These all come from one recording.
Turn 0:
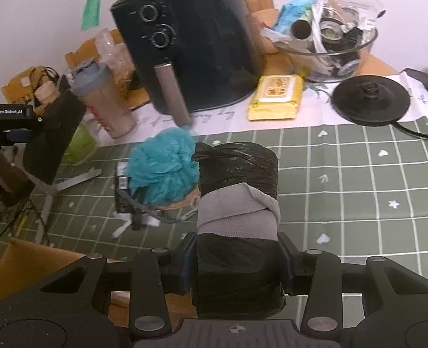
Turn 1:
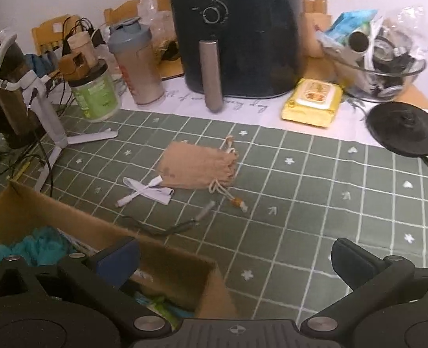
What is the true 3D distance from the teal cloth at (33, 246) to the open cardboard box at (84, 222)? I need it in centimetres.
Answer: 7.9 centimeters
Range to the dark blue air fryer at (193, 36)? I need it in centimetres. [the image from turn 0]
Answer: 49.4 centimeters
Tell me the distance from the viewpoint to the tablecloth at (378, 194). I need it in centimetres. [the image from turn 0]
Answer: 36.0 centimeters
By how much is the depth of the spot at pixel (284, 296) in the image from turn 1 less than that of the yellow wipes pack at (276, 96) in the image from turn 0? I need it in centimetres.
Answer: 20.8 centimeters
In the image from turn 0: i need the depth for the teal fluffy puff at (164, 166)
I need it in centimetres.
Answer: 41.7 centimeters
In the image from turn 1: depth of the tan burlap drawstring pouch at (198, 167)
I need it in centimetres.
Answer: 46.9 centimeters
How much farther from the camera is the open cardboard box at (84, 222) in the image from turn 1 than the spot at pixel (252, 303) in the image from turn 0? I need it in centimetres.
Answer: 12.0 centimeters
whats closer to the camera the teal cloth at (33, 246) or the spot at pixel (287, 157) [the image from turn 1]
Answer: the teal cloth at (33, 246)
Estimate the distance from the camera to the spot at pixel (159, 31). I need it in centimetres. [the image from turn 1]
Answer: 77.7 centimeters
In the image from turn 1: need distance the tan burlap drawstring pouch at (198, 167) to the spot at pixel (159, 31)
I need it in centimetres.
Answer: 52.4 centimeters
